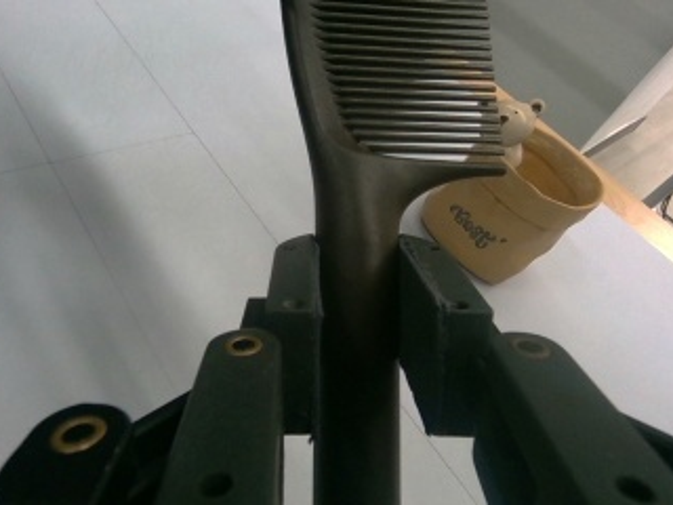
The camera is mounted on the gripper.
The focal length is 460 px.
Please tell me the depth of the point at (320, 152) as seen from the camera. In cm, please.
8.7 centimetres
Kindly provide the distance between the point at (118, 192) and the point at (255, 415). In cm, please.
24.4 centimetres
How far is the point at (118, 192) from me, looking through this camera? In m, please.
0.261 metres
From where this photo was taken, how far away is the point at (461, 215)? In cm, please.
28.9 centimetres
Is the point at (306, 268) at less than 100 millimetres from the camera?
Yes
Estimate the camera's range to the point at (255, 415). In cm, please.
5.5 centimetres
